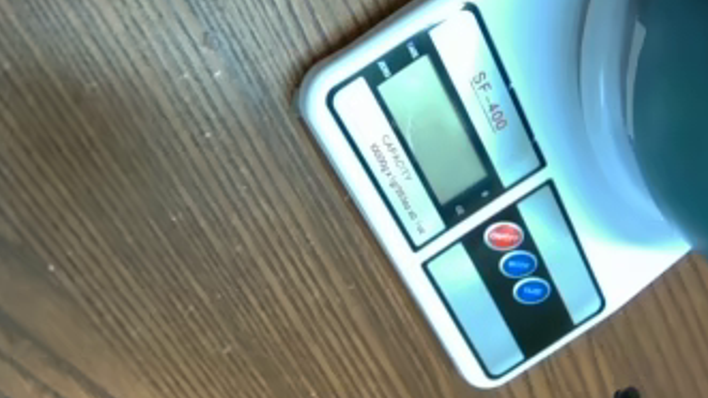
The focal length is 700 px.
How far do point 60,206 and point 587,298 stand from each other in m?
0.20

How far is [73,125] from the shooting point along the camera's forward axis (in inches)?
7.90

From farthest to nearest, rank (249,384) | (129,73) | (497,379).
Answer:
(497,379), (249,384), (129,73)

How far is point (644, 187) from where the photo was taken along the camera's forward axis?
243mm

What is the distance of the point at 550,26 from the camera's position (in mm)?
232

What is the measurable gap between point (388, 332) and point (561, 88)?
110 mm

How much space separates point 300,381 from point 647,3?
0.568 ft

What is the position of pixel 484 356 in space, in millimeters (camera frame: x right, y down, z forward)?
(50, 61, 277)

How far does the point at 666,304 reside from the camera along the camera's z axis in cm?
33.6

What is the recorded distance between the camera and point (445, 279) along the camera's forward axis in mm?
257

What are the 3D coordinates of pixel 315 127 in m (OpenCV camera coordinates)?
(-0.013, -0.023, 0.221)

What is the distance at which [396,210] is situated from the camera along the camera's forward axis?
0.24m

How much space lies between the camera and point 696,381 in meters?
0.36

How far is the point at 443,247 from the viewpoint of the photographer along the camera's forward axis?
0.824ft

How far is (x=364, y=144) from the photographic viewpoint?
22.6cm

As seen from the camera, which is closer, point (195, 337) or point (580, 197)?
point (195, 337)

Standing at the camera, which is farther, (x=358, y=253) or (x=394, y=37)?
(x=358, y=253)

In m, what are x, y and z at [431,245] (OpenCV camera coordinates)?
(0.026, 0.016, 0.249)

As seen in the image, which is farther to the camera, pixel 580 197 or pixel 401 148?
pixel 580 197

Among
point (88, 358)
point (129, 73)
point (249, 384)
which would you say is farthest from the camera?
point (249, 384)

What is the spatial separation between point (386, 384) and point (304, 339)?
44 mm

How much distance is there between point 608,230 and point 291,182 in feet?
0.40
